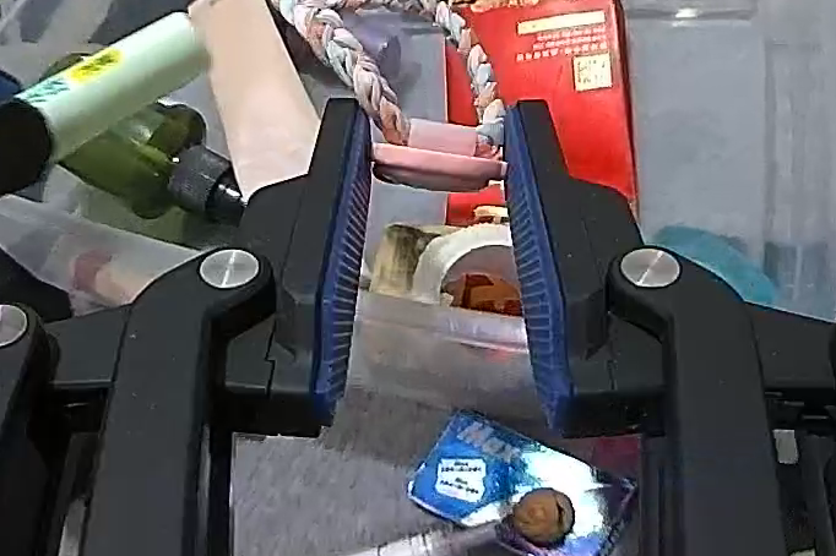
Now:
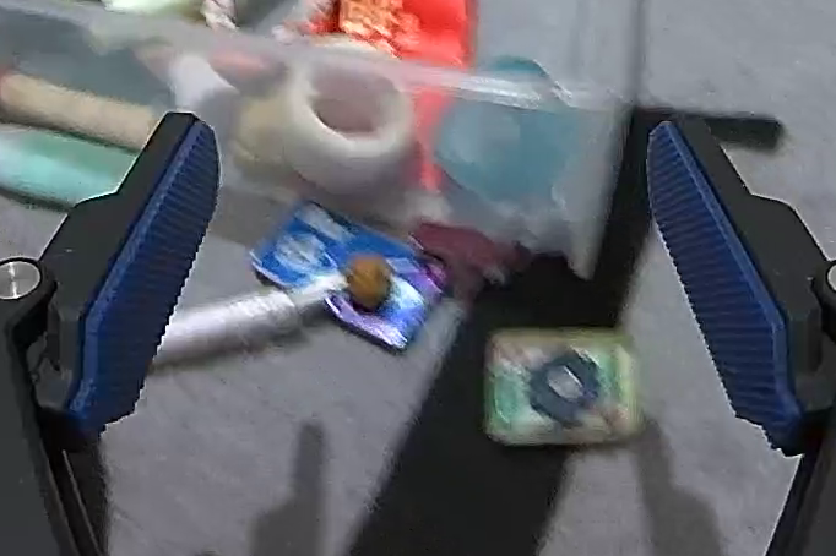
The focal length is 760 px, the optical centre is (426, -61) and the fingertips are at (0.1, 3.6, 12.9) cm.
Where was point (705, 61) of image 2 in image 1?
out of view
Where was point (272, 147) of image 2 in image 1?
[409, 351]
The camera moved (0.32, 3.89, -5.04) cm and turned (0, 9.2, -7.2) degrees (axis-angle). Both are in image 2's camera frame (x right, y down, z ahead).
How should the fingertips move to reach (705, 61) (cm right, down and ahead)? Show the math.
Match in image 1: out of view, so can't triangulate
Estimated depth ≈ 24.1 cm
Right of the camera ≈ 9.4 cm
Down from the camera ≈ 4.1 cm
From the fingertips = (right, down, depth) - fingertips = (9.4, 4.1, 24.1) - (0.1, 3.6, 12.9) = (9.3, 0.5, 11.2) cm
Between the fingers? no
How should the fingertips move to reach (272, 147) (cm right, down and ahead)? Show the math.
Match in image 1: (409, 351)
Lens distortion: too large to triangulate
Estimated depth ≈ 19.6 cm
Right of the camera ≈ -4.1 cm
Down from the camera ≈ 5.6 cm
From the fingertips = (right, down, depth) - fingertips = (-4.1, 5.6, 19.6) - (0.1, 3.6, 12.9) = (-4.2, 2.0, 6.7) cm
Between the fingers? no
